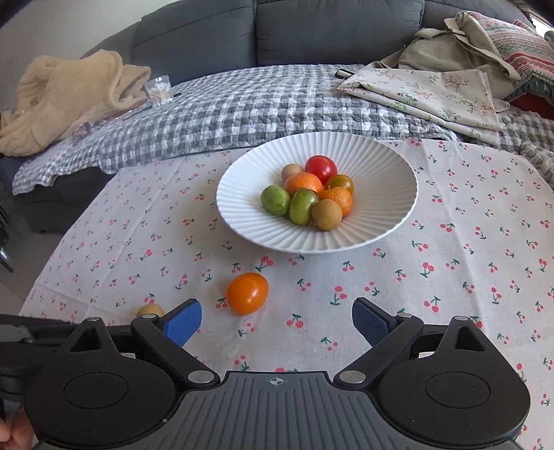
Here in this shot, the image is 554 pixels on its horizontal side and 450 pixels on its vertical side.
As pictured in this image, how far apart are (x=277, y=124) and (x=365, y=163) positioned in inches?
6.90

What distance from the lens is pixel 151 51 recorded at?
0.773 meters

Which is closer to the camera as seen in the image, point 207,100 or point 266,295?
point 266,295

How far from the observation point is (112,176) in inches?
19.97

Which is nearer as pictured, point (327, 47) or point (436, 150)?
point (436, 150)

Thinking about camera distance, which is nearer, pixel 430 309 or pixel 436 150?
pixel 430 309

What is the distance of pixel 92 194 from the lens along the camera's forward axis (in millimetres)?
580

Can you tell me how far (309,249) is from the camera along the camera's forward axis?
0.197 metres

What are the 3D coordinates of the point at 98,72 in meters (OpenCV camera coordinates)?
(-0.774, -0.720, 0.729)

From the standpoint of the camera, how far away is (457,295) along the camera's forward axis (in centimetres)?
18.3

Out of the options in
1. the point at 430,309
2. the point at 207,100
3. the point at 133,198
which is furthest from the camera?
the point at 207,100

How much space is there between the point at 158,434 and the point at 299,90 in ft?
1.726

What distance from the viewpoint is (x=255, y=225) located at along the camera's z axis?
0.239 meters

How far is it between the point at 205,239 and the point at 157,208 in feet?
0.402

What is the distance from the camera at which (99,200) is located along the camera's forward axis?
0.413 meters

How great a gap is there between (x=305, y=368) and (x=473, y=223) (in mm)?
238

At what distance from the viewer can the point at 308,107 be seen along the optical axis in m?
0.394

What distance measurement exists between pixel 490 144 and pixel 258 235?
1.315 ft

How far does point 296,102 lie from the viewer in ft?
1.341

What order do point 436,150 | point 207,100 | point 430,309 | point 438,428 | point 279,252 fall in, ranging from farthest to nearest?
point 207,100
point 436,150
point 279,252
point 430,309
point 438,428

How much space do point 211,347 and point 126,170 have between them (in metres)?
0.457

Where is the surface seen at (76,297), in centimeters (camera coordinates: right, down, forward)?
(-26.1, 7.5, 25.3)

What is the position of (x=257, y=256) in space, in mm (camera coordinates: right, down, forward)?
(-20, 17, 254)
